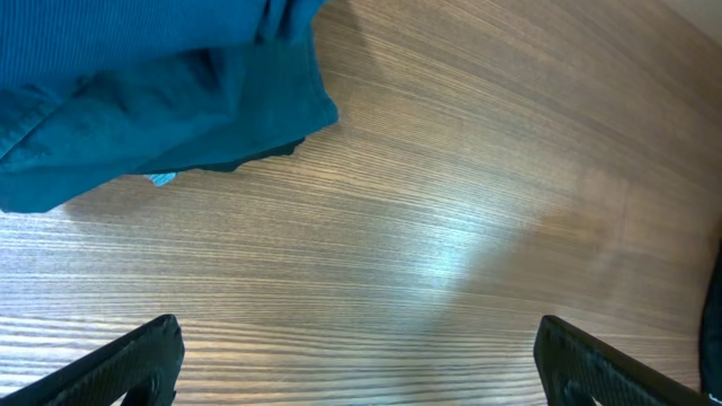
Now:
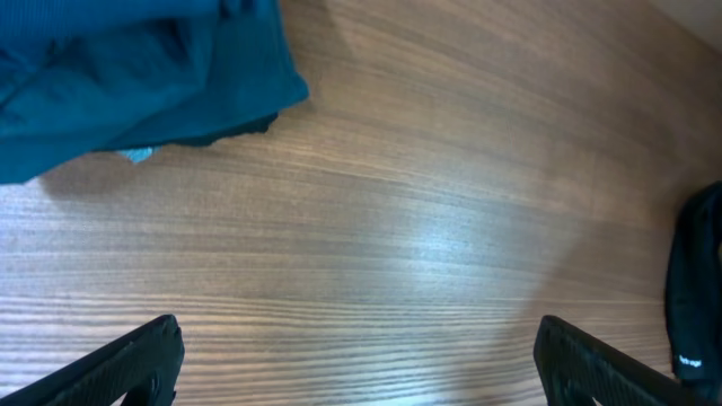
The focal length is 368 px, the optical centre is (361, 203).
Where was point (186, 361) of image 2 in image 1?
[199, 389]
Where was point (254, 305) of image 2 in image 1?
[270, 332]
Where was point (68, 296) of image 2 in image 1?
[82, 319]
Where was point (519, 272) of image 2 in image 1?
[542, 303]
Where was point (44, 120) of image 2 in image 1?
[69, 150]
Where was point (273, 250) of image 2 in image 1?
[292, 276]
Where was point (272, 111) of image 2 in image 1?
[300, 136]
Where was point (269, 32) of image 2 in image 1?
[300, 53]
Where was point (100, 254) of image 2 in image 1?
[118, 276]
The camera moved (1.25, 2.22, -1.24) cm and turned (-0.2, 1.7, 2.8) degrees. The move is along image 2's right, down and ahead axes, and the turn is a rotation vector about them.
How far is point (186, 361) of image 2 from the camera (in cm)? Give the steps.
Match in image 1: (199, 389)
Lens distortion: small
Without the rotation = (199, 389) rotated by (0.2, -1.7, -2.8) degrees = (196, 398)
Disparity in y = 398 - 361 = 37 px
Pixels from centre = 398 - 203 = 195 px
Depth = (focal length × move down - pixels from centre × move ahead) / disparity = (368 × 2.22 - 195 × (-1.24)) / 37 = (816.96 - (-241.8)) / 37 = 1058.76 / 37 = 28.6 cm
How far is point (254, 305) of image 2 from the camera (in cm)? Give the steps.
Match in image 1: (270, 332)
Lens distortion: small
Without the rotation = (270, 332) rotated by (0.2, -1.7, -2.8) degrees = (265, 336)
Disparity in y = 336 - 305 = 31 px
Pixels from centre = 336 - 203 = 133 px
Depth = (focal length × move down - pixels from centre × move ahead) / disparity = (368 × 2.22 - 133 × (-1.24)) / 31 = (816.96 - (-164.92)) / 31 = 981.88 / 31 = 31.7 cm
